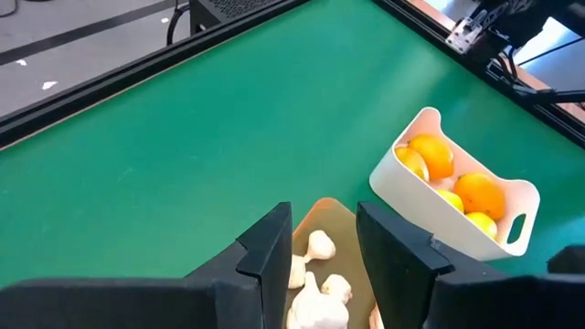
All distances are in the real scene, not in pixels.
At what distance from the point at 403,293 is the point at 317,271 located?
0.933 ft

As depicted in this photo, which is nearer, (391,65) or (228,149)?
(228,149)

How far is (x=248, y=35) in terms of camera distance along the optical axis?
20.65 inches

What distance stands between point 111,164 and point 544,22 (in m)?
0.761

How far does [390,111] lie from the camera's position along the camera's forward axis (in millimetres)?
527

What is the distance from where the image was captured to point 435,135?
443mm

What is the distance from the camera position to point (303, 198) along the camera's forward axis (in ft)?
1.273

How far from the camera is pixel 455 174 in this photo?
0.449m

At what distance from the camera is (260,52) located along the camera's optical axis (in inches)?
20.12

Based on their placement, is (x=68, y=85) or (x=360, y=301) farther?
(x=68, y=85)

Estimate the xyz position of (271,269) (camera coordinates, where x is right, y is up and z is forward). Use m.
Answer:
(-0.006, -0.025, 0.072)

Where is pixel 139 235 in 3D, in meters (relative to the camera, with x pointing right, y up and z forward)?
(-0.165, -0.072, 0.312)

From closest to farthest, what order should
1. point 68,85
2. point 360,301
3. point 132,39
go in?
point 360,301
point 68,85
point 132,39

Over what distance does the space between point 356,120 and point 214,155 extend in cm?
23.9

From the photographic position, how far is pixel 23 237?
0.283 metres

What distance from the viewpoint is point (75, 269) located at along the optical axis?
0.924ft

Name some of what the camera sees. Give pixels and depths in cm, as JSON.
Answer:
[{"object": "oranges", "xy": [475, 194], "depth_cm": 40.9}]

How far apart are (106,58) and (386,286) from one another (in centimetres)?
179.1
